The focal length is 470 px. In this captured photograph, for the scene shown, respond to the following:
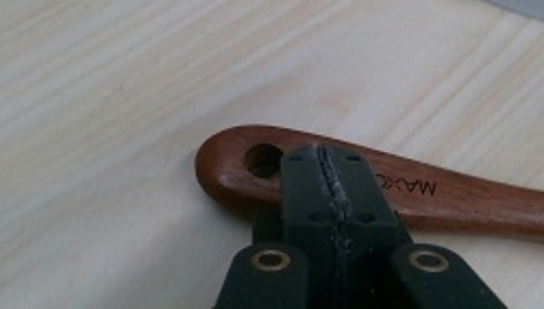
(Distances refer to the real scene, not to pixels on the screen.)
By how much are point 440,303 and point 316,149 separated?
1.83 inches

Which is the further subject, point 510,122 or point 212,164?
point 510,122

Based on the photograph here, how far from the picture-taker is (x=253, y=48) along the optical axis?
0.473 feet

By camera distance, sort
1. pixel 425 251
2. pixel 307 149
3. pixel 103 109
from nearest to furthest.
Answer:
pixel 425 251 → pixel 307 149 → pixel 103 109

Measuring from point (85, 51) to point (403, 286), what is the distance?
0.387 ft

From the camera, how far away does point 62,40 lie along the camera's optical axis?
144mm

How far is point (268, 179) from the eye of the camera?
0.336 feet

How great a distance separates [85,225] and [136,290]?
0.022 metres

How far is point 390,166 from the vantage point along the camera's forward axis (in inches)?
4.11

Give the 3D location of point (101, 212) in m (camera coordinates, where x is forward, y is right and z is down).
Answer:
(0.122, -0.044, 0.015)

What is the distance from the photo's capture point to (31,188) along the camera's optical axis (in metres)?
0.125

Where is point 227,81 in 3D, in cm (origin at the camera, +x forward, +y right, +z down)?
(13.9, -1.3, -2.1)

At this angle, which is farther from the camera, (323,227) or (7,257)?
(7,257)

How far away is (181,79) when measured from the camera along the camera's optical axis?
139mm

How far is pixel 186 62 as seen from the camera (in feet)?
0.466

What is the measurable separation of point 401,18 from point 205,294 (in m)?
0.103

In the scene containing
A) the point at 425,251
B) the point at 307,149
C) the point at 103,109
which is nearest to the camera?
the point at 425,251

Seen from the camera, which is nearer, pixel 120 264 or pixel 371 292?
pixel 371 292

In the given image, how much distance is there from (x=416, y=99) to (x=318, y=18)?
0.040m

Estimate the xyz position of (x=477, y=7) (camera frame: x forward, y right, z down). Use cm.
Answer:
(15.3, 6.7, -4.8)

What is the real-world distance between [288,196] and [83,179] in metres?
0.067

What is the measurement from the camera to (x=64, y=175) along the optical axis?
12.6 cm

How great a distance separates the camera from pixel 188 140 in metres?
0.131
